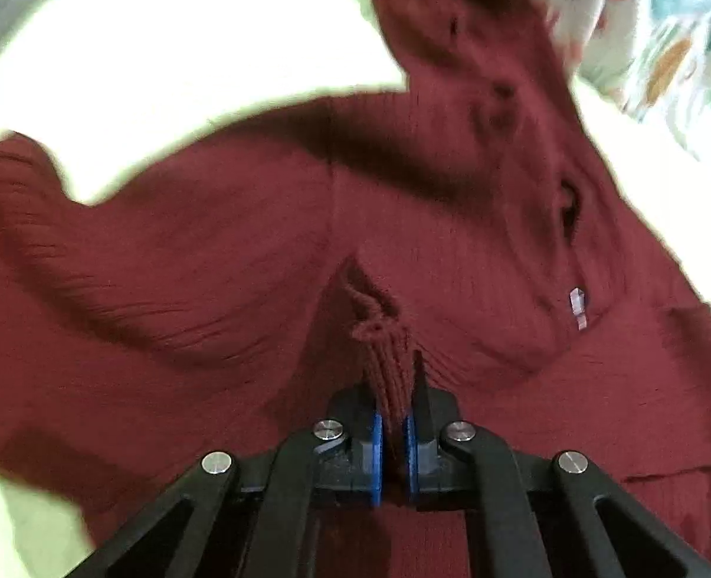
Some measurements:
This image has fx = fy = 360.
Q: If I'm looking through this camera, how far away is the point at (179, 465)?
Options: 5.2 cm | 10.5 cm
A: 10.5 cm
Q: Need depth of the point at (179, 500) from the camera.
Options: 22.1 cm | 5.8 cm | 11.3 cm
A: 5.8 cm
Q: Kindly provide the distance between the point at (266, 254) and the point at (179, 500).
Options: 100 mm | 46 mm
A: 100 mm
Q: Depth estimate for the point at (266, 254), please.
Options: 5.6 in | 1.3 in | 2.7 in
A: 5.6 in
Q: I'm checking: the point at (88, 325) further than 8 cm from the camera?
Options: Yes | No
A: Yes
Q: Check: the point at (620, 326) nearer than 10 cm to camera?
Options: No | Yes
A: No
